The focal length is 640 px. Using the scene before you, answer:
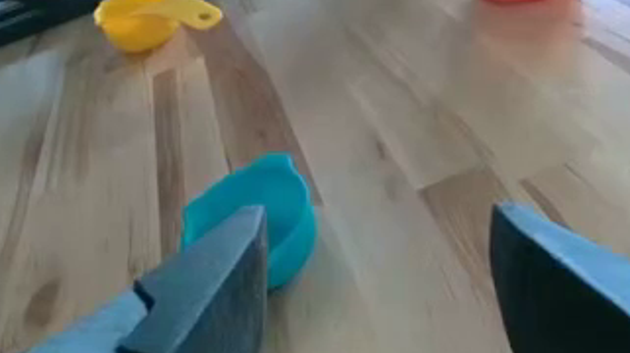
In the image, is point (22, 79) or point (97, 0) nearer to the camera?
point (22, 79)

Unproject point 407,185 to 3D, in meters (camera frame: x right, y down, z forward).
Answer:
(0.047, 0.004, 0.320)

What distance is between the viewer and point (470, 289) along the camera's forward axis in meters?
0.261

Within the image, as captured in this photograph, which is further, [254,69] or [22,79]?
[22,79]

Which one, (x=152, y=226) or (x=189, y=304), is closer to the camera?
(x=189, y=304)

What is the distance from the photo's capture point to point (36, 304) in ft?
1.108

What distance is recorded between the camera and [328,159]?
358 millimetres

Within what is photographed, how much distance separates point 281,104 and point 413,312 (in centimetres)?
19.8

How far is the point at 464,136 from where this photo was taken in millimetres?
336

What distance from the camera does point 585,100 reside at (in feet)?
1.078

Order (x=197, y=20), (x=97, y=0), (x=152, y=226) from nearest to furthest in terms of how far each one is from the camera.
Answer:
(x=152, y=226)
(x=197, y=20)
(x=97, y=0)

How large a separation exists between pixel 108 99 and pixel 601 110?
0.362 metres

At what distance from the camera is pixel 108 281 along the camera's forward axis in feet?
1.094

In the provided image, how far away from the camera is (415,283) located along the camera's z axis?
27.2 centimetres

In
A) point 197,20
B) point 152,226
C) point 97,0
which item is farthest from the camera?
point 97,0

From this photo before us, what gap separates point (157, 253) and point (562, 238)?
27.6cm

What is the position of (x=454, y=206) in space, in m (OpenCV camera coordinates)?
(0.066, 0.014, 0.299)

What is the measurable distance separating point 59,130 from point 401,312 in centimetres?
33.3

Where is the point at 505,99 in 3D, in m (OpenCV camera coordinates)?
(0.106, -0.043, 0.349)

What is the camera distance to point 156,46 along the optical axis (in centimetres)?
55.6

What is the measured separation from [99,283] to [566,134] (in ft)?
0.818

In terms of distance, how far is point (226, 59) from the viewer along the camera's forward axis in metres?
0.498

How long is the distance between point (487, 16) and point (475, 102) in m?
0.102
